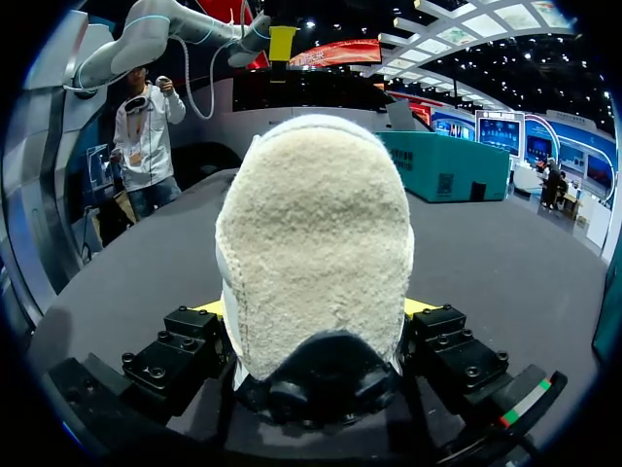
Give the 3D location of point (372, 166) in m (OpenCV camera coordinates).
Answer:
(0.017, -0.017, 0.058)

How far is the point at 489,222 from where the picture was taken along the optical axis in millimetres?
274

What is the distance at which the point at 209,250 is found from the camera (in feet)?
0.749

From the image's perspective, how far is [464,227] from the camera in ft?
0.865

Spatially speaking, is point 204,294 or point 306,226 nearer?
point 306,226

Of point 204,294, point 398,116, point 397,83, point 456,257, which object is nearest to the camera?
point 204,294

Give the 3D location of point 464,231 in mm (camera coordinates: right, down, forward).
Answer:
(222, 11, 251)

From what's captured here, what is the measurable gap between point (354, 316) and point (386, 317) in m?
0.012

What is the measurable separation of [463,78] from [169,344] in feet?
22.312

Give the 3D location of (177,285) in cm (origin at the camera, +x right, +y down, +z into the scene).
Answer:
(-13.7, 6.1, 16.4)

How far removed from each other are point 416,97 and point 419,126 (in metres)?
2.770

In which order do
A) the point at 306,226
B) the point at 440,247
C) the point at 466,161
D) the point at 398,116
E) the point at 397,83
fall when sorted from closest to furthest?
the point at 306,226 < the point at 440,247 < the point at 466,161 < the point at 398,116 < the point at 397,83

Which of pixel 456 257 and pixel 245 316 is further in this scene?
pixel 456 257

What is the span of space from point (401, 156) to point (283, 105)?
2288 millimetres

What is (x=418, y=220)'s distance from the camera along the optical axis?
29.3 cm

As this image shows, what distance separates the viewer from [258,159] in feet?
0.186

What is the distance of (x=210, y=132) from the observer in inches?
86.42

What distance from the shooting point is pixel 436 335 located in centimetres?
6.3

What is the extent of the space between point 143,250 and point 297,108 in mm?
2502

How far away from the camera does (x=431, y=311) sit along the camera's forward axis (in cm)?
7.5

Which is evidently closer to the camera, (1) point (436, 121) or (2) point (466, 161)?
(2) point (466, 161)

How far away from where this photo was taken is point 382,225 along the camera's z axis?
0.061 meters

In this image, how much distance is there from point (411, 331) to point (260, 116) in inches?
104.03
